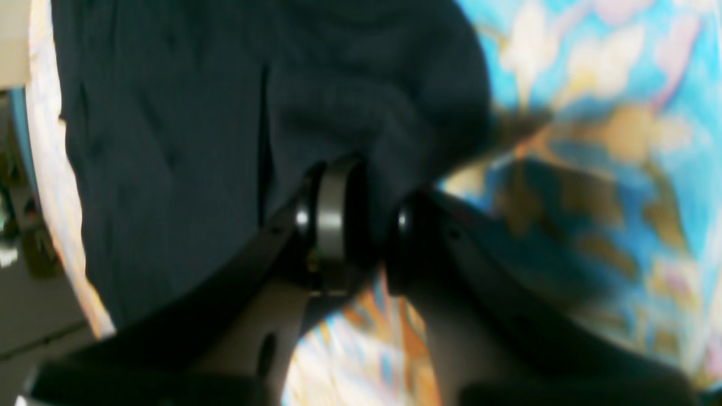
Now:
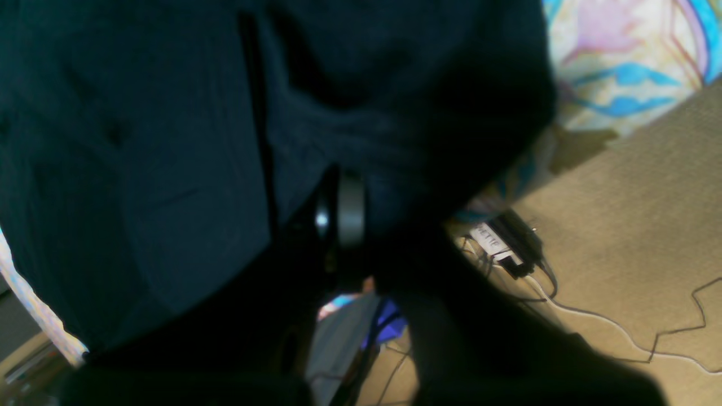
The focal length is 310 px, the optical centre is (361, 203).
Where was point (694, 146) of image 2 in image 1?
out of view
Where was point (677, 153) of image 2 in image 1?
out of view
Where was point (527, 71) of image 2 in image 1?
moved
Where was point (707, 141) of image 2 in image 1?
out of view
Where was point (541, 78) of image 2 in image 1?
moved
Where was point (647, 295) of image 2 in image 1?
out of view
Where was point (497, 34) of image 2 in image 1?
moved
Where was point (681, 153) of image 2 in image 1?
out of view
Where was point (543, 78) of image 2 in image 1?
moved
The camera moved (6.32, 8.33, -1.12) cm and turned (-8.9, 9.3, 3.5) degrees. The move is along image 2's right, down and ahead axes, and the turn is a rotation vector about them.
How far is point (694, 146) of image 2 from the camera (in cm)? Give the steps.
Match in image 1: out of view, so can't triangulate
Depth ≈ 57.7 cm
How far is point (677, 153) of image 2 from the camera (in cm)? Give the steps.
Match in image 1: out of view, so can't triangulate
Depth ≈ 59.3 cm
